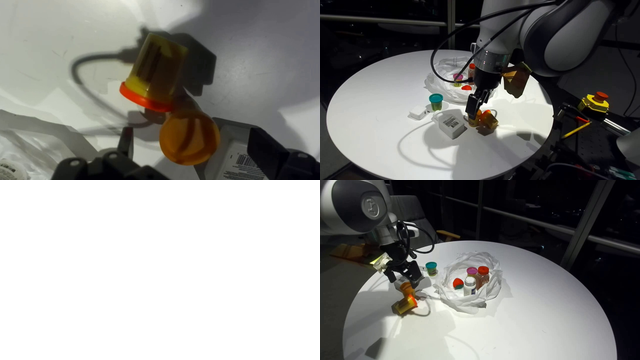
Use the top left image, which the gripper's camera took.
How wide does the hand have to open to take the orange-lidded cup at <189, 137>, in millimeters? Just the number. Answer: 53
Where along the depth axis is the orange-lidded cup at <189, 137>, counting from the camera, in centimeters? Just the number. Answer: 18.7
